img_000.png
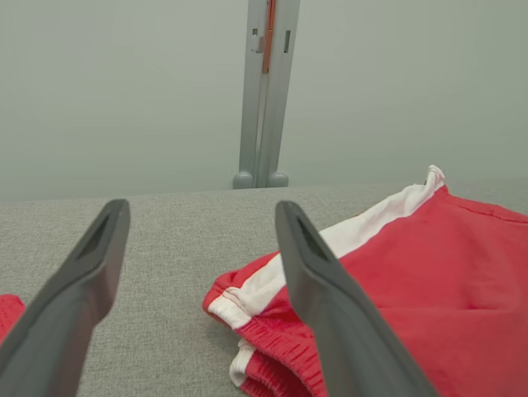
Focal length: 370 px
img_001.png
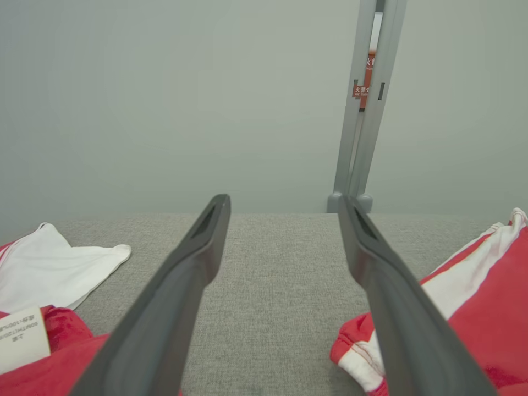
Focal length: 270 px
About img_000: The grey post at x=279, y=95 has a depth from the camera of 0.656 m.
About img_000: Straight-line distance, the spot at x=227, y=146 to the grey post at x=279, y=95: 0.127 m.
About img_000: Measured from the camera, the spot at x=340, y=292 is 0.078 m away.
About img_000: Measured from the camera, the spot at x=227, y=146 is 0.684 m away.
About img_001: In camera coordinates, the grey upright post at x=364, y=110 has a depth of 0.547 m.
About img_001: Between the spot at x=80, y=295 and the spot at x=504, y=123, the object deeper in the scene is the spot at x=504, y=123.
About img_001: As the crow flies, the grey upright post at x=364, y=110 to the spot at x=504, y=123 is 0.311 m.
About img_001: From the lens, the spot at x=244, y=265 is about 0.262 m away.
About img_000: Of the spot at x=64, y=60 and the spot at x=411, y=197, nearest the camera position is the spot at x=411, y=197.
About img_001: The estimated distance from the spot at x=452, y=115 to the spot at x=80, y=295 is 0.684 m.
